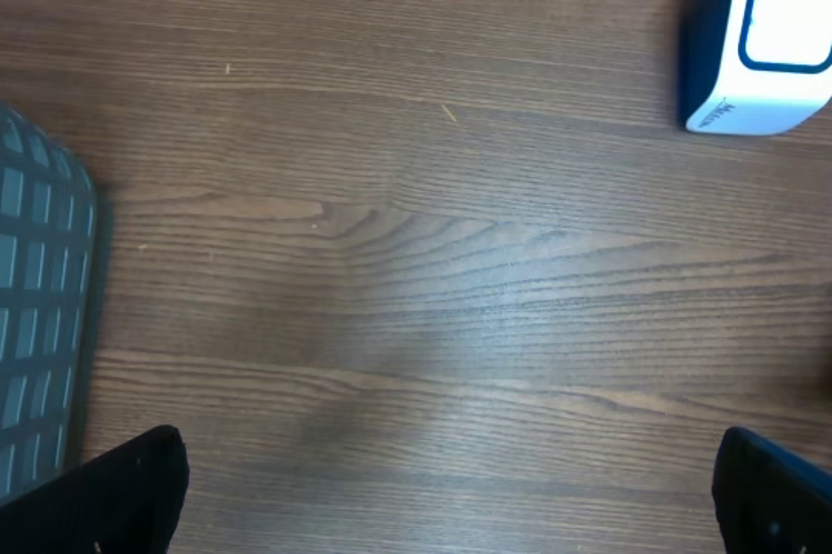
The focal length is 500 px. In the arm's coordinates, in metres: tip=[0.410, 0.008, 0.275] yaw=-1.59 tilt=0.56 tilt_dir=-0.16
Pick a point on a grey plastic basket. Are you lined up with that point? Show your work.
Grey plastic basket: pixel (22, 194)
Going straight down, the gripper lands at: (409, 361)
Offset right in the image ≈ -0.213 m
Offset up in the image ≈ 0.093 m
Image right, in the arm's axes = (cos(yaw), sin(yaw)) = (cos(-1.59), sin(-1.59)) = (-0.019, -1.000)
Image up, in the arm's axes = (-sin(yaw), cos(yaw)) = (1.000, -0.019)
Move = offset right · image right + offset up · image up = -0.213 · (-0.019, -1.000) + 0.093 · (1.000, -0.019) = (0.097, 0.211) m
New position = tip + move = (0.410, 0.008) + (0.097, 0.211) = (0.507, 0.219) m
Length of the move = √(0.097² + 0.211²) = 0.232 m
Lined up (within 0.02 m)? 0.232 ≥ 0.02, so no
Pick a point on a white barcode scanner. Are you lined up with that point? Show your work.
White barcode scanner: pixel (761, 53)
Going straight down, the gripper lands at: (409, 361)
Offset right in the image ≈ 0.239 m
Offset up in the image ≈ 0.220 m
Image right, in the arm's axes = (cos(yaw), sin(yaw)) = (cos(-1.59), sin(-1.59)) = (-0.019, -1.000)
Image up, in the arm's axes = (-sin(yaw), cos(yaw)) = (1.000, -0.019)
Move = offset right · image right + offset up · image up = 0.239 · (-0.019, -1.000) + 0.220 · (1.000, -0.019) = (0.215, -0.243) m
New position = tip + move = (0.410, 0.008) + (0.215, -0.243) = (0.625, -0.235) m
Length of the move = √(0.215² + (-0.243)²) = 0.324 m
Lined up (within 0.02 m)? 0.324 ≥ 0.02, so no
